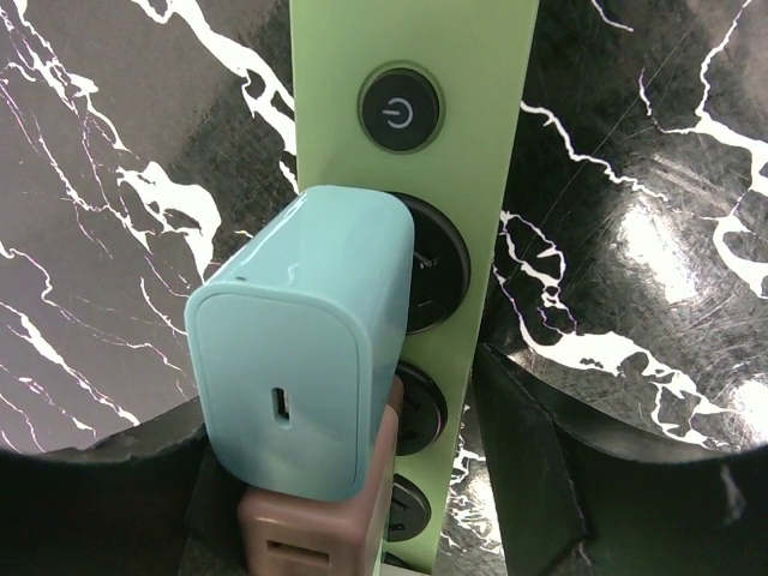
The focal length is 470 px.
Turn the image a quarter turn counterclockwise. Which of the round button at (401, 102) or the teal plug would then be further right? the teal plug
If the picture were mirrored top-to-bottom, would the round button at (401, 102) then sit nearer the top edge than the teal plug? no
